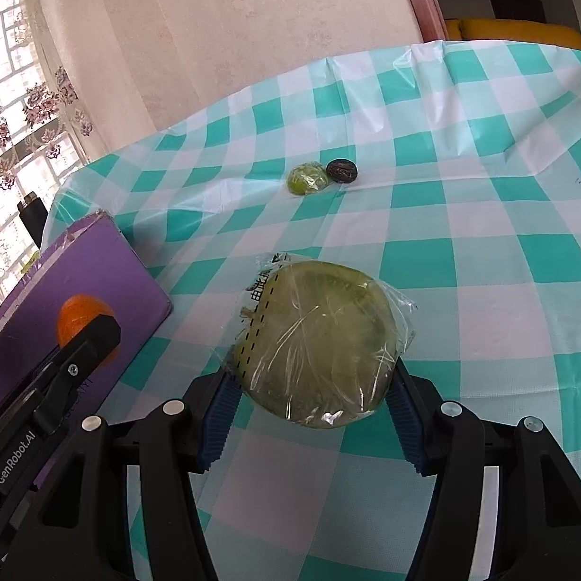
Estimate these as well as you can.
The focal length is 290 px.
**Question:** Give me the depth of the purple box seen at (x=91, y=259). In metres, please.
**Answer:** 0.191

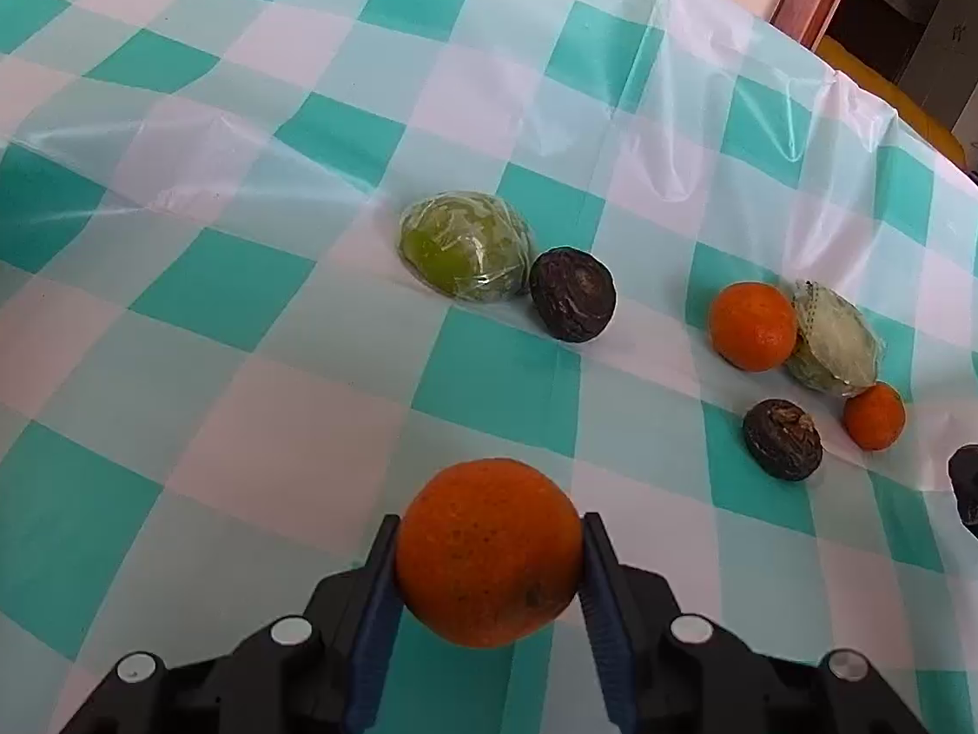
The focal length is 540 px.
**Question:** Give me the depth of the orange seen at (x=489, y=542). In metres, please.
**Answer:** 0.100

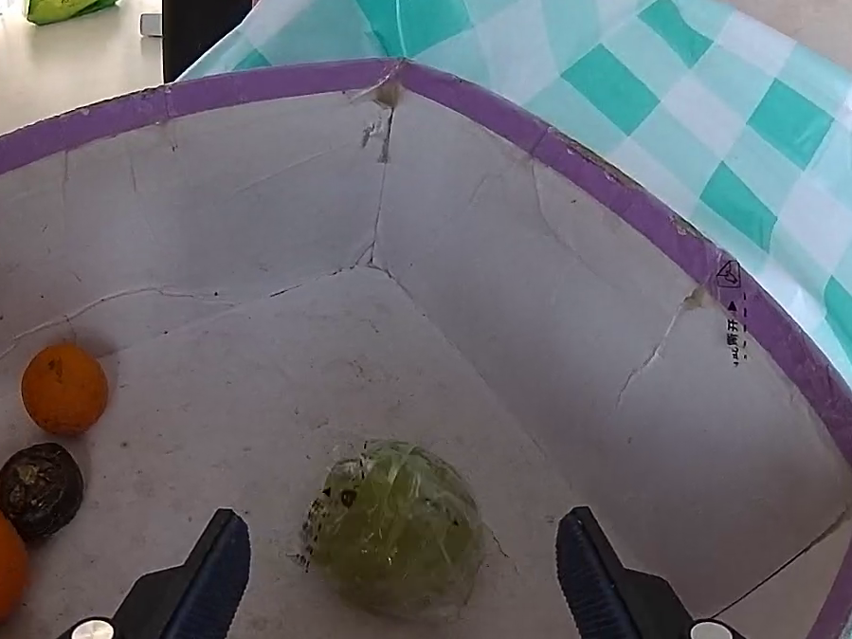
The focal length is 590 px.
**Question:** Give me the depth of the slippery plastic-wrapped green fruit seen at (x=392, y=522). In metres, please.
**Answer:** 0.180

